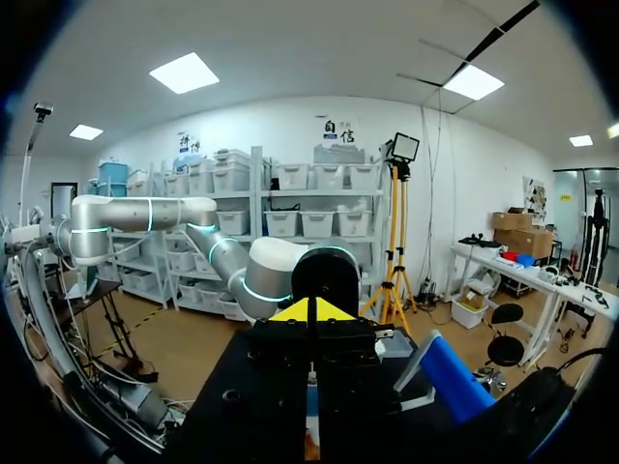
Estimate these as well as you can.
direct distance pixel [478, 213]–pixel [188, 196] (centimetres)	381
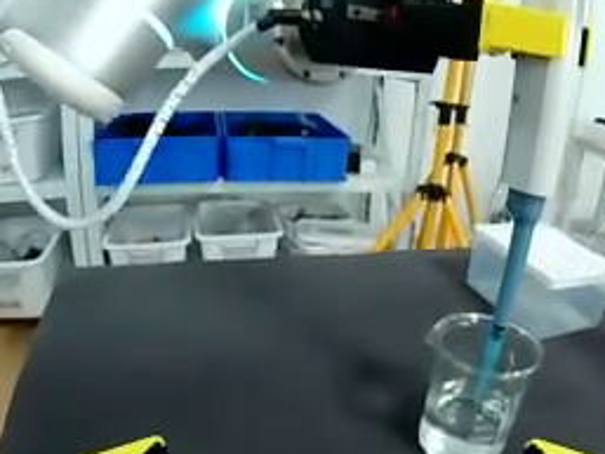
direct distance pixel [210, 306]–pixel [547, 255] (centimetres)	32
